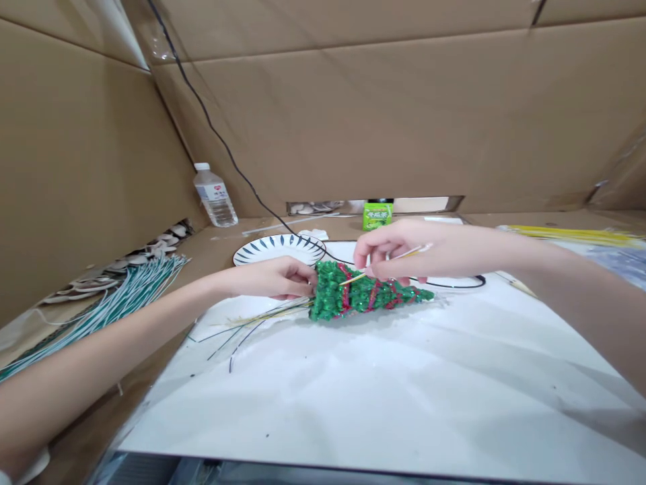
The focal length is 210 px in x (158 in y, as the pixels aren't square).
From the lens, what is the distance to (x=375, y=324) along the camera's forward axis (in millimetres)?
273

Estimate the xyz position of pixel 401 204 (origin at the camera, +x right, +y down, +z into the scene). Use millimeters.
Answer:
(235, -150, 641)

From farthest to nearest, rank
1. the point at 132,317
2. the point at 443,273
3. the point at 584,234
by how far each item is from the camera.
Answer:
the point at 584,234, the point at 132,317, the point at 443,273

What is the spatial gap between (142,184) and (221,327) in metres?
0.404

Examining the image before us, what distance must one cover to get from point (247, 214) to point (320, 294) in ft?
1.696

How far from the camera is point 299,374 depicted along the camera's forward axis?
0.216m

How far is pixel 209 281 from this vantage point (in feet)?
0.640

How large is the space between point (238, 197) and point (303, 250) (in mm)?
318

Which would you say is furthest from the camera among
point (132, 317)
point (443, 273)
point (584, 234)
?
point (584, 234)

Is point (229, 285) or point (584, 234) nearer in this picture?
point (229, 285)

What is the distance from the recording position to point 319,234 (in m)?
0.483

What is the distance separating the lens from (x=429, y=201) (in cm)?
62.9

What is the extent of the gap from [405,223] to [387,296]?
0.142m

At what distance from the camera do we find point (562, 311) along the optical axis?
0.507ft

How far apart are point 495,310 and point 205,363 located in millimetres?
372

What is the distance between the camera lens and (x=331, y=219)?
0.622m

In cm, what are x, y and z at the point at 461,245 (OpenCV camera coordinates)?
(9.3, 0.2, 14.4)

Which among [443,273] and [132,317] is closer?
[443,273]

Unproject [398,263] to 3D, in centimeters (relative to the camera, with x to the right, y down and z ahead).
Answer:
(5.9, 2.2, 16.6)

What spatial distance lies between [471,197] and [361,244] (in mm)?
558

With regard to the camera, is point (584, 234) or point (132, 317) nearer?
point (132, 317)

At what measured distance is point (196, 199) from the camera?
0.578 metres

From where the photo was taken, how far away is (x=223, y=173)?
22.99 inches
